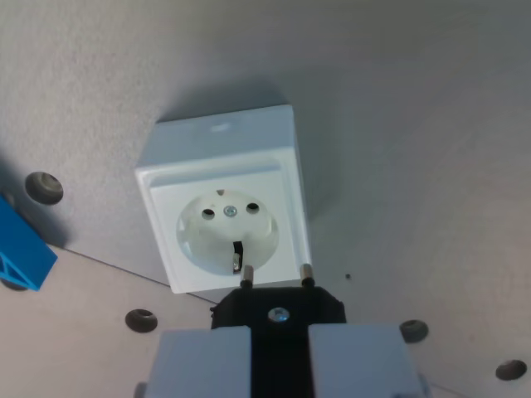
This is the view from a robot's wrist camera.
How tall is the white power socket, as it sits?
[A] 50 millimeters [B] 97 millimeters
A

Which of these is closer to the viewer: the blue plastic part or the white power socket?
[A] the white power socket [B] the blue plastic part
A

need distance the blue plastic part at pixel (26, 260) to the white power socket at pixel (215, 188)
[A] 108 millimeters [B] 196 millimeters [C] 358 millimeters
A

